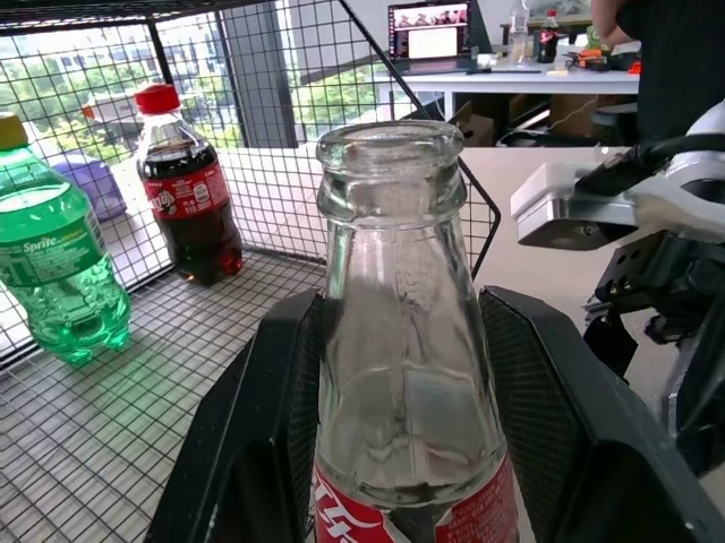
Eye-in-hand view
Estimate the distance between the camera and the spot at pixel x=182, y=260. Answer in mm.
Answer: 360
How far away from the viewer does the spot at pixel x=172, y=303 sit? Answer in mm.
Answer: 360
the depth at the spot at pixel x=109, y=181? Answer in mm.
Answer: 498
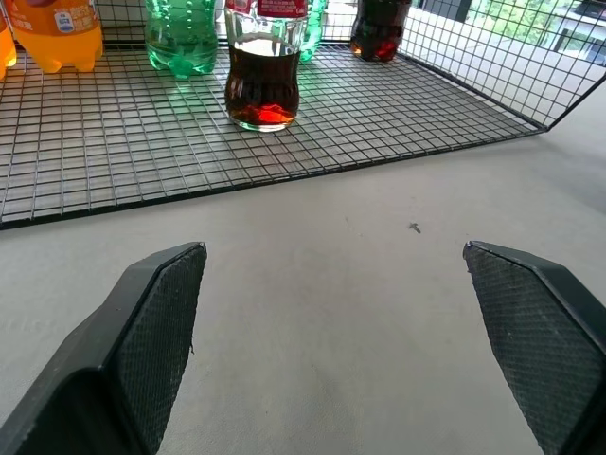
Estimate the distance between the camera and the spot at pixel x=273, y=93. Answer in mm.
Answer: 259
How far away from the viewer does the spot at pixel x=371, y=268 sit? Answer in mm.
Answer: 183
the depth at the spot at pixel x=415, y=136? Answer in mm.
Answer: 299
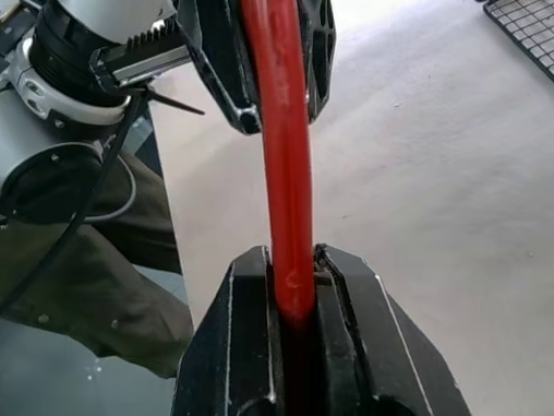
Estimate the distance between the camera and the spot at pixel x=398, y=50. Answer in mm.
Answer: 354
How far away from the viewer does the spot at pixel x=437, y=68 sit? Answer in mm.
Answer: 323
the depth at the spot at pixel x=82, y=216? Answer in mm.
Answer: 270
